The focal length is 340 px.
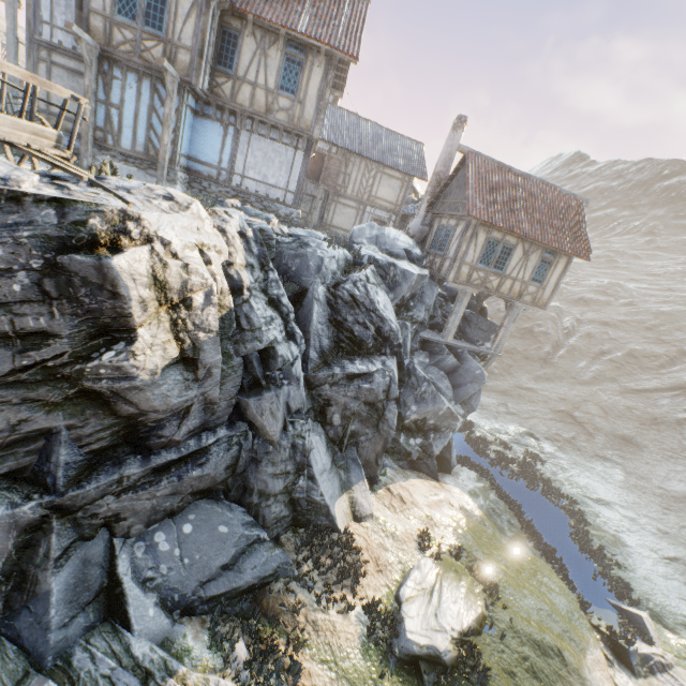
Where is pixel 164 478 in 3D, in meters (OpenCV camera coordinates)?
(-3.59, 2.73, 6.89)

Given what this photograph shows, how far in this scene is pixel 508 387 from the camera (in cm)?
3184

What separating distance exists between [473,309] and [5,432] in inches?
838

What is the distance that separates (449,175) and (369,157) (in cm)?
890

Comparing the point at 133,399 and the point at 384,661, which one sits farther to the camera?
the point at 384,661

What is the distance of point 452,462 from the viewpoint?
62.6ft

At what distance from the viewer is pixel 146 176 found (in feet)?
44.2

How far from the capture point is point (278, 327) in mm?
8617

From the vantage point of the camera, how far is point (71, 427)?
5.52 m

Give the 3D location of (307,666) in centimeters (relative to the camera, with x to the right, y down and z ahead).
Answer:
(-75, 678, 719)

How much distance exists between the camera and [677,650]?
40.4 ft

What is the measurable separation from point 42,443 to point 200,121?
46.5ft

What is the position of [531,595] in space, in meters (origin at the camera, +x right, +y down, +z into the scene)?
(6.33, 8.49, 11.54)

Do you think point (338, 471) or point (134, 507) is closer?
point (134, 507)

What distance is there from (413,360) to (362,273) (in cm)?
692

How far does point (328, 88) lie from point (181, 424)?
1433cm

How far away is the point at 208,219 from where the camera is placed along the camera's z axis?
687cm

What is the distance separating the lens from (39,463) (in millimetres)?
5395

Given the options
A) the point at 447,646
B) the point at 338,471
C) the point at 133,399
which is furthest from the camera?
the point at 338,471

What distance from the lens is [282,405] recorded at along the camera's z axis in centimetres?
843

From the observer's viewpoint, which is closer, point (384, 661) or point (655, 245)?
point (384, 661)

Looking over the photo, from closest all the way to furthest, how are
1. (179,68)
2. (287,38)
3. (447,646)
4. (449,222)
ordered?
(447,646), (179,68), (287,38), (449,222)

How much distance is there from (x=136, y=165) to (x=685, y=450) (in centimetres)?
3712
